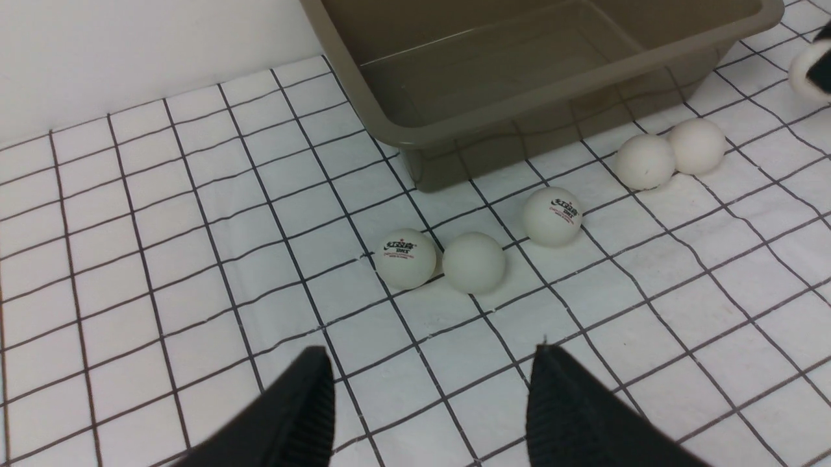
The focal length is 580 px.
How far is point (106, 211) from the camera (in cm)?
43.9
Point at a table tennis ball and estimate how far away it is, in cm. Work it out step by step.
Pixel: (474, 260)
Endpoints: (442, 263), (506, 263)
Size in pixels = 506 - 442 = 64 px
Actual size ≈ 4.0 cm
Depth = focal length × actual size / size in pixels = 580 × 4.0 / 64 = 36.2 cm
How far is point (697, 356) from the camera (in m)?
0.347
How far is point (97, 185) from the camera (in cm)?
45.6
